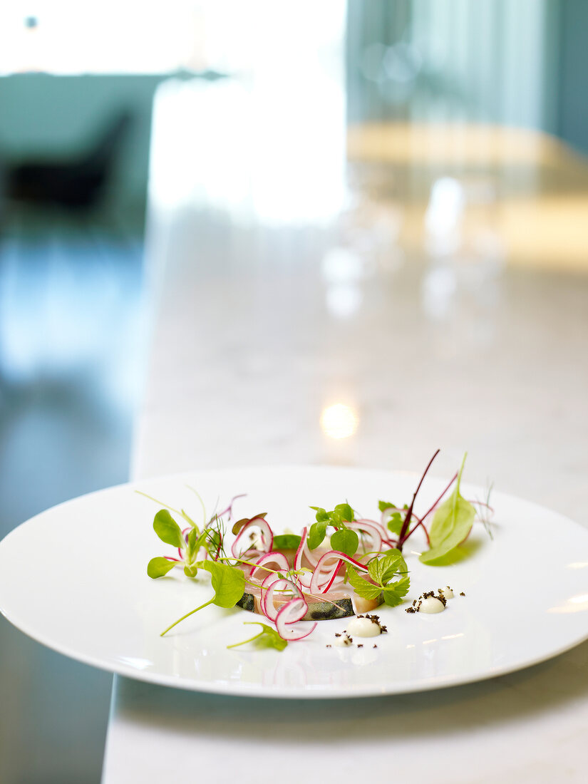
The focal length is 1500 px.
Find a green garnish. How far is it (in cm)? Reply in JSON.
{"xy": [449, 526], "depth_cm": 80.8}
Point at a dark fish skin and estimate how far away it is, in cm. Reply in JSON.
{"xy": [313, 608], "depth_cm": 73.9}
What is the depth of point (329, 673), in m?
0.691
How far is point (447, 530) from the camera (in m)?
0.808
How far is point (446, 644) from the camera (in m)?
0.714
